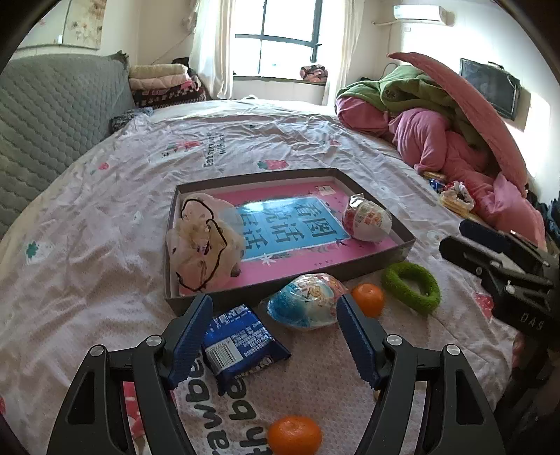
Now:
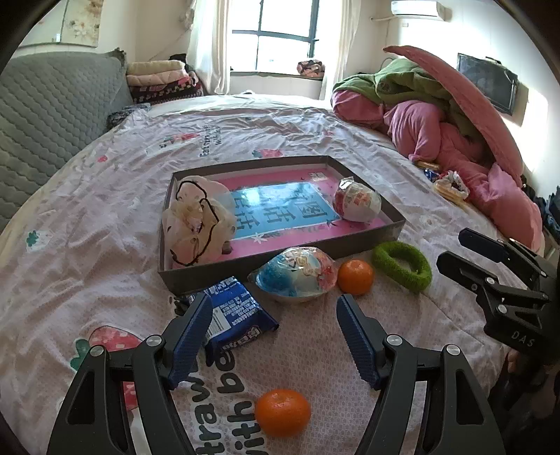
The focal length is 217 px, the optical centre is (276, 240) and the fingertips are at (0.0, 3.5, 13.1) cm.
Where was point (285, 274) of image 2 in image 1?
[298, 305]
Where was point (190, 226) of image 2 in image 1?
[195, 246]
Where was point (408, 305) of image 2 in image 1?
[417, 328]
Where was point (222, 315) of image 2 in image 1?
[233, 346]
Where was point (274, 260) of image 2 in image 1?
[286, 289]
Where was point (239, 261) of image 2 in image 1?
[249, 288]
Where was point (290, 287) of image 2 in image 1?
[303, 318]
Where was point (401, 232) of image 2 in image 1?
[410, 251]
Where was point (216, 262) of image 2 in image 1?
[225, 289]
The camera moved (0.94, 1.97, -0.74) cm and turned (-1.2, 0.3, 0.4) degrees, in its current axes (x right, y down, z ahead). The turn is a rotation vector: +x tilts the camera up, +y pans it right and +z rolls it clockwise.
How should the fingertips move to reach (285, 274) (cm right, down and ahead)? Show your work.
Match in image 1: (298, 305)
Lens distortion: small
Without the rotation = (298, 305) rotated by (1.2, -0.3, -0.4) degrees = (297, 300)
Parallax in y = 300 - 274 = 26 px
Pixels from centre = 300 - 240 = 60 px
Depth = (focal length * move down - pixels from centre * move ahead) / parallax = (217 * 1.97 - 60 * (-0.74)) / 26 = (427.49 - (-44.4)) / 26 = 471.89 / 26 = 18.1 cm
Right of the camera = (x - centre x) * depth / focal length = (285 - 276) * 18.1 / 217 = 0.8 cm
Down from the camera = (y - centre y) * depth / focal length = (274 - 240) * 18.1 / 217 = 2.8 cm
From the fingertips = (right, down, depth) - fingertips = (0.8, 2.8, 18.1) - (0.0, 3.5, 13.1) = (0.8, -0.7, 5.0) cm
Would closing now pinch that exact spot? no
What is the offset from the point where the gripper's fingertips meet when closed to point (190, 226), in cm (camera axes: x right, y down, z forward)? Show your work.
Match in image 1: (195, 246)
Lens distortion: too large to triangulate
Estimated depth ~ 22.0 cm
Right of the camera ~ -9.3 cm
Down from the camera ~ -1.5 cm
From the fingertips = (right, down, depth) - fingertips = (-9.3, -1.5, 22.0) - (0.0, 3.5, 13.1) = (-9.3, -5.0, 8.9) cm
Would closing now pinch that exact spot? no
